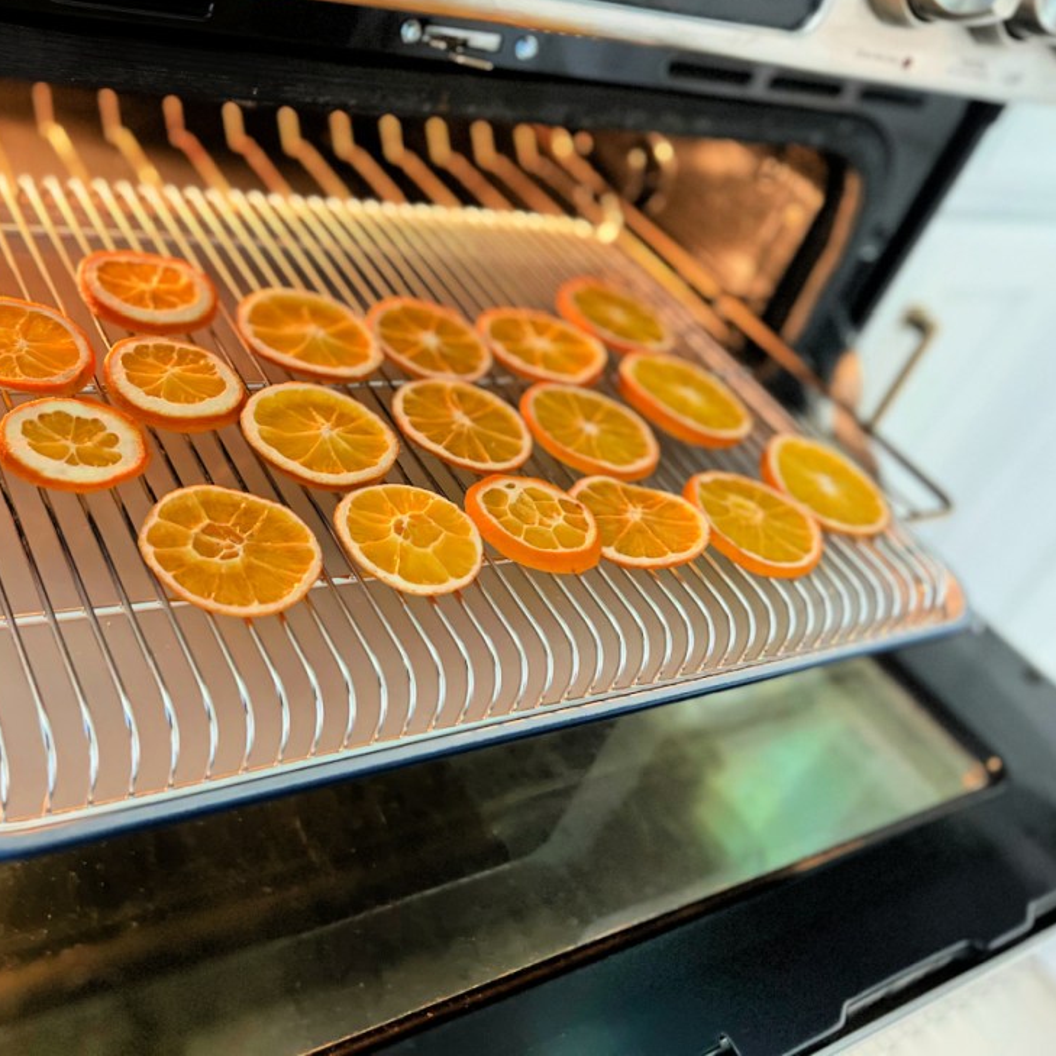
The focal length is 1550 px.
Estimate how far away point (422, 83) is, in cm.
63.2
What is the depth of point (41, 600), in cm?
54.6
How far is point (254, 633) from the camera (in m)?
0.56
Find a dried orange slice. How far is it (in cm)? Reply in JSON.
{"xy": [229, 551], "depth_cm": 57.5}
